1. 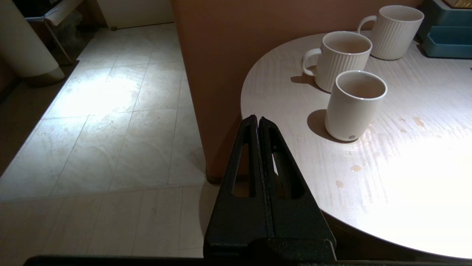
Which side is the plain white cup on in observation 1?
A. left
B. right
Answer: B
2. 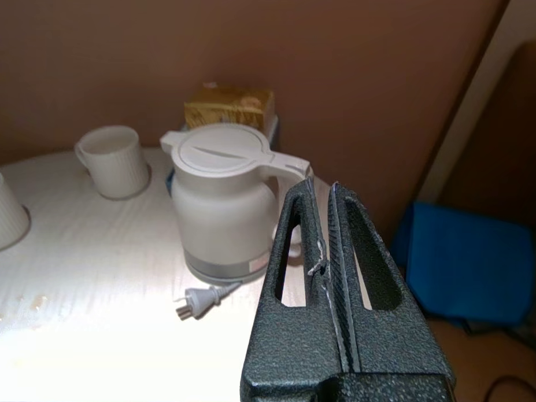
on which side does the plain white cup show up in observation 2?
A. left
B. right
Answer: A
